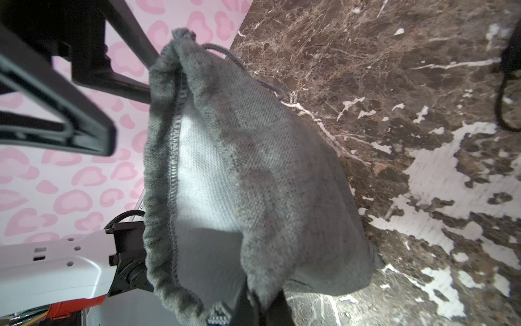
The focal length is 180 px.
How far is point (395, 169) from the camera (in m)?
0.210
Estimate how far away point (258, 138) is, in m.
0.082
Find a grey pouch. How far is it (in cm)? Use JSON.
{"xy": [281, 201], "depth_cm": 7.1}
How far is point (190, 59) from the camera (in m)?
0.082
